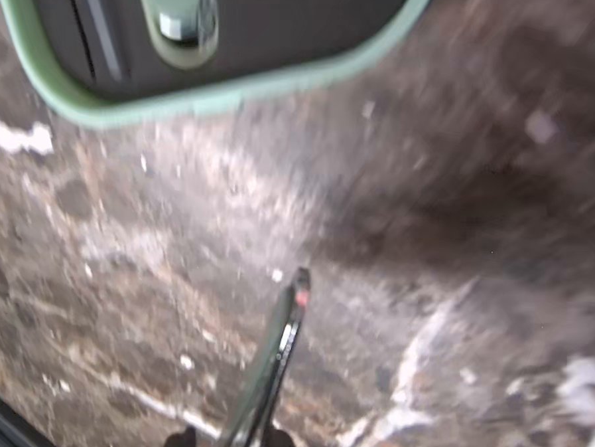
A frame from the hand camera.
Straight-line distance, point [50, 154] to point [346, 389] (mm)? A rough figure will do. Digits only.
122
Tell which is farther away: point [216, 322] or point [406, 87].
point [216, 322]
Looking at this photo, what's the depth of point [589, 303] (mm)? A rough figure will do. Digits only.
117
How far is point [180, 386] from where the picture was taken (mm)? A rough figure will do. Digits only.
166
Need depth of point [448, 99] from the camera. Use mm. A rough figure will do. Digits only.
107
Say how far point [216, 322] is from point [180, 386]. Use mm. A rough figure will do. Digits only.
35
